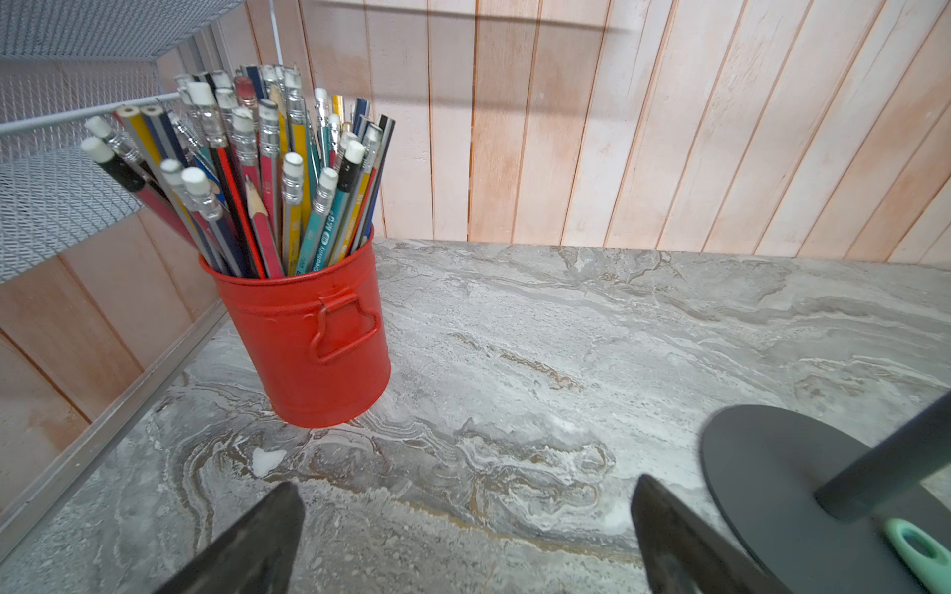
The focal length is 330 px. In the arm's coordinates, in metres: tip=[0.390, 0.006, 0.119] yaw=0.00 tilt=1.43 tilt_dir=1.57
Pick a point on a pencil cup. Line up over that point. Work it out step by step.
Pencil cup: pixel (308, 320)
Where the gripper would land: below the picture
Error right in the picture ≈ -0.084 m
Error up in the picture ≈ 0.091 m
Picture right, in the arm's axes = (cos(yaw), sin(yaw)) = (cos(0.00), sin(0.00)) = (1.000, 0.000)
Picture up, in the arm's axes = (-sin(yaw), cos(yaw)) = (0.000, 1.000)
Move = error right × picture right + error up × picture up = -0.084 × (1.000, 0.000) + 0.091 × (0.000, 1.000) = (-0.084, 0.091) m
New position = tip + move = (0.390, 0.006) + (-0.084, 0.091) = (0.306, 0.097) m
Length of the move = √((-0.084)² + 0.091²) = 0.124 m
Lined up already (within 0.02 m)? 0.124 ≥ 0.02, so no
